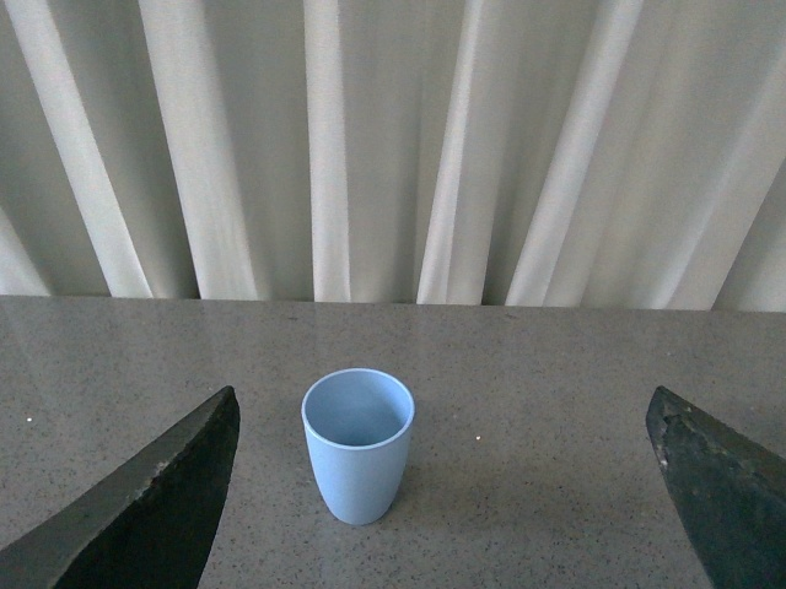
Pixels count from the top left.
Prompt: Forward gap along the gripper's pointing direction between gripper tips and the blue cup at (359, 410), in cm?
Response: Approximately 22.0 centimetres.

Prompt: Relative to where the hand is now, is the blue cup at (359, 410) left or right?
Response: Left.

